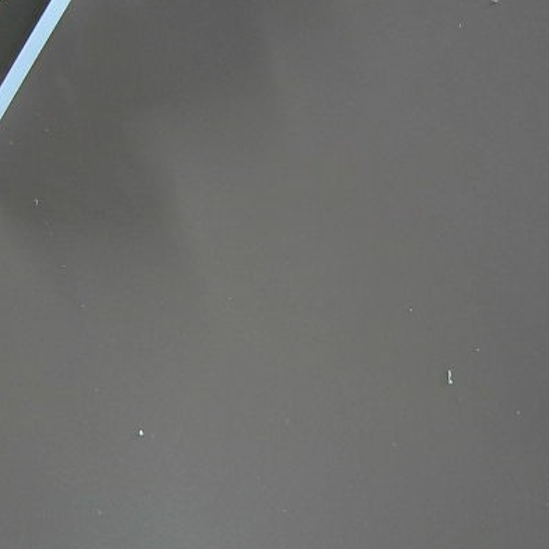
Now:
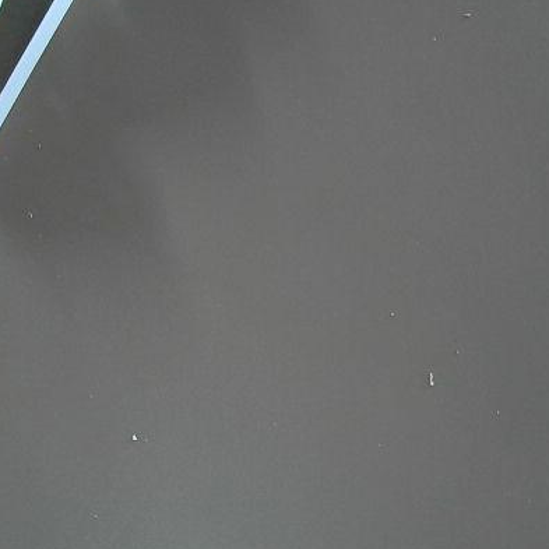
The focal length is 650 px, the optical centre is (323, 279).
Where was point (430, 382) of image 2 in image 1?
[449, 380]
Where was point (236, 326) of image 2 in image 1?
[248, 319]
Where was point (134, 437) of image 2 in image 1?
[140, 433]
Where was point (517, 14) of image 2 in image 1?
[547, 0]
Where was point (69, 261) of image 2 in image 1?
[75, 250]
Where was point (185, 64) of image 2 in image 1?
[199, 47]
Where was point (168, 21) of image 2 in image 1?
[182, 2]
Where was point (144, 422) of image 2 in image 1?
[151, 417]
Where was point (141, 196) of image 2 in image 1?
[152, 183]
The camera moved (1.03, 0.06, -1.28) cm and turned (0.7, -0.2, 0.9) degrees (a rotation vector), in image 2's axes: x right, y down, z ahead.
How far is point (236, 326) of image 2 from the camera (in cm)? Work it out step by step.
Same point in image 1: (248, 319)
Lens distortion: small
Corrected for the turn = (248, 319) rotated by (-0.7, 0.2, -0.9) degrees = (251, 328)
Disparity in x = 251 − 236 = 15 px
Pixels from centre = 251 − 323 = -72 px
Depth = (focal length × move right − pixels from centre × move ahead) / disparity = (650 × 1.03 − (-72) × (-1.28)) / 15 = (669.5 − 92.16) / 15 = 577.34 / 15 = 38.5 cm
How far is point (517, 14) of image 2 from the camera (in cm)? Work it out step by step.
Same point in image 1: (547, 0)
Lens distortion: small
Corrected for the turn = (547, 0) rotated by (-0.7, 0.2, -0.9) degrees = (544, 6)
Disparity in x = 544 − 517 = 27 px
Pixels from centre = 544 − 323 = 221 px
Depth = (focal length × move right − pixels from centre × move ahead) / disparity = (650 × 1.03 − 221 × (-1.28)) / 27 = (669.5 − (-282.88)) / 27 = 952.38 / 27 = 35.3 cm
